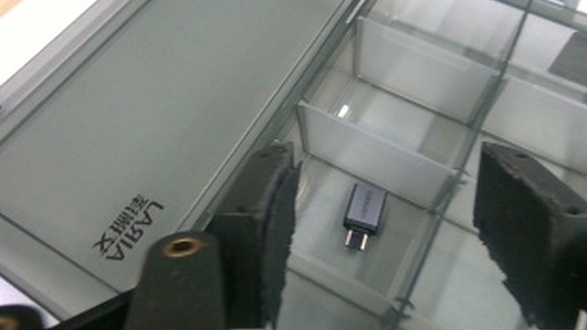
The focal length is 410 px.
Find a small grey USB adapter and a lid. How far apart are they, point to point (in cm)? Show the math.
Small grey USB adapter: pixel (367, 204), depth ≈ 17.1 cm
Lid: pixel (99, 149), depth ≈ 18.5 cm
Offset in the image plane ≈ 12.3 cm
Depth offset = 18.5 - 17.1 = 1.4 cm
Distance = √(offset in the image plane² + depth offset²) = √(12.3² + 1.4²) = 12.4 cm
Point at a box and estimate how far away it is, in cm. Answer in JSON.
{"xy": [257, 40], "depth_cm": 21.5}
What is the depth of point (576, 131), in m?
0.165
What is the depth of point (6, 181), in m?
0.177
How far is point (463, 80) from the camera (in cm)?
17.1
